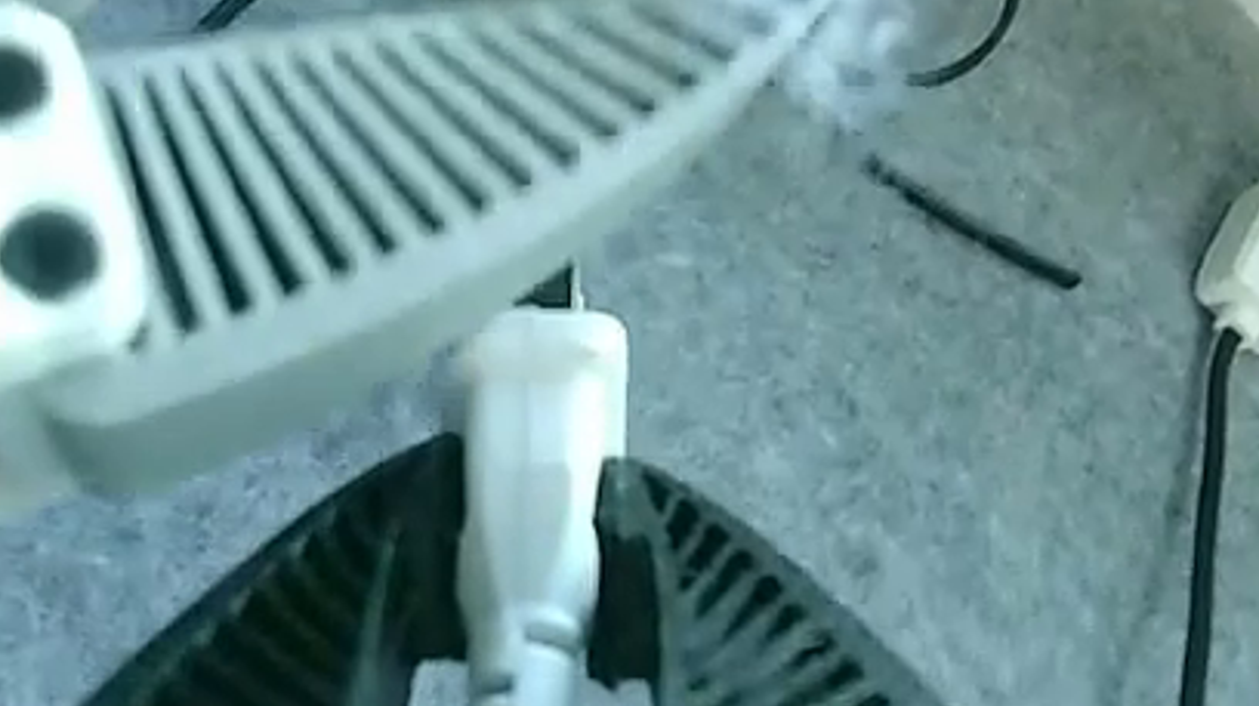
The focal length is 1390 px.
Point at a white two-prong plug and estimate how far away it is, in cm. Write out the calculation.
Position in the image: (526, 436)
Edge pixels: (457, 583), (596, 585)
Size in the image = √((596 - 457)² + (585 - 583)²) = 139 px
Actual size ≈ 1.1 cm
Distance = focal length · actual size / size in the image = 1390 · 1.1 / 139 = 11.0 cm
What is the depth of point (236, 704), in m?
0.09
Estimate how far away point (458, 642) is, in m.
0.11
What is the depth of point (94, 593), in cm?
23.7
